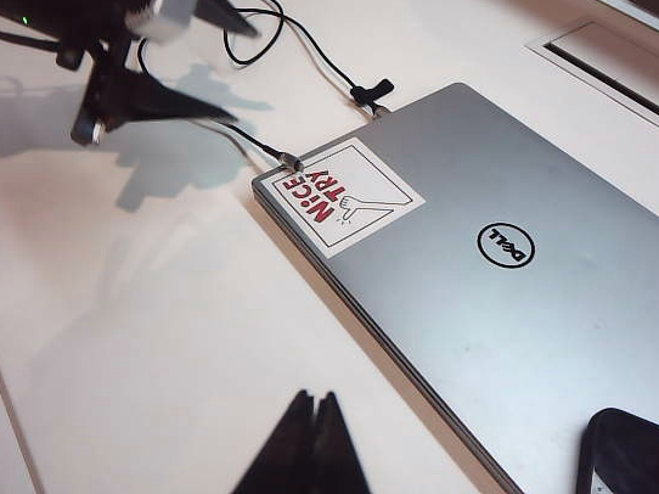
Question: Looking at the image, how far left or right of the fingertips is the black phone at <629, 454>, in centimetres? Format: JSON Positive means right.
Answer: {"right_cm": 14.0}

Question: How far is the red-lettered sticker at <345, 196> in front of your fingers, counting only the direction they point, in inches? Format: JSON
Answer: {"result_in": 11.6}

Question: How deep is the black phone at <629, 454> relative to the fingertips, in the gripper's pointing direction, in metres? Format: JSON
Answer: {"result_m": 0.117}

